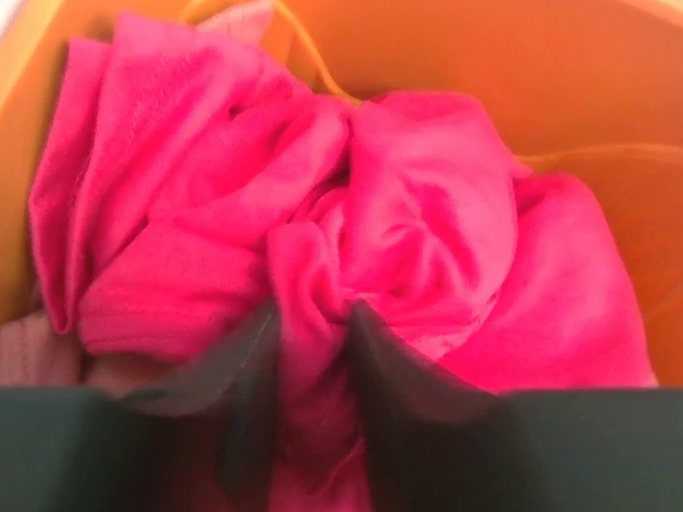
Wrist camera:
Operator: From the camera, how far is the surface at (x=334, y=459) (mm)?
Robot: ~131 mm.
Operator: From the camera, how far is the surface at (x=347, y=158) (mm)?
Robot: ~157 mm.
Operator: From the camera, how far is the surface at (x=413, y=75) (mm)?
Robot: ~224 mm.
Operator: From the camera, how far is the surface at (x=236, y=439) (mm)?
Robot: ~69 mm.
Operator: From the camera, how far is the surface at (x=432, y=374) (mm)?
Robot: ~88 mm.
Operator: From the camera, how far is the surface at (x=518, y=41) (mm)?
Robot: ~195 mm.
